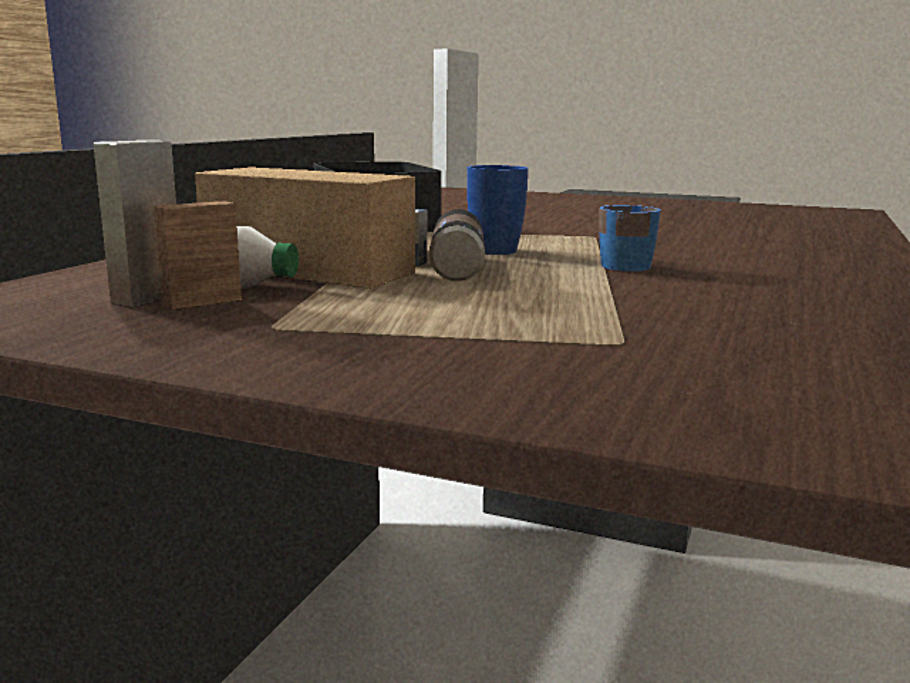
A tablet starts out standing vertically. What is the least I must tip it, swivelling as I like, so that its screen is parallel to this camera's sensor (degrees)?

16°

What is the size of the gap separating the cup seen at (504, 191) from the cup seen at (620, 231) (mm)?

93 mm

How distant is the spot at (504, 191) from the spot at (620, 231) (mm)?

141 mm

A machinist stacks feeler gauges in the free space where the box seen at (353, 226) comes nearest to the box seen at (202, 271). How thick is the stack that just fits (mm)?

78 mm

